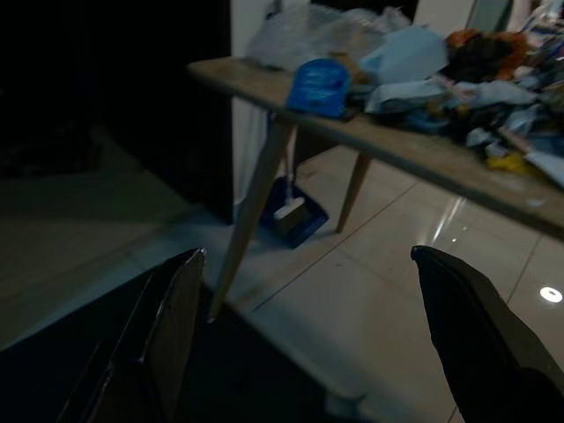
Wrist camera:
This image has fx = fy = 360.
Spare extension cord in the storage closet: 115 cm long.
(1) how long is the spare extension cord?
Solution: 115 cm
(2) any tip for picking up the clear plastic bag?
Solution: Pinch a loose fold and lift slowly
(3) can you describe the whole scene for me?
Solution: A wooden table with slanted legs stands on a shiny tiled floor, its top piled with plastic bags, wrappers and other mixed items. A blue dustpan sits on the floor behind it. The left side is dark, and two black gripper fingers show at the bottom.
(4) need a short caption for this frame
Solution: Messy wooden table in a dim room
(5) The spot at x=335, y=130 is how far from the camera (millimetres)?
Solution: 465 millimetres
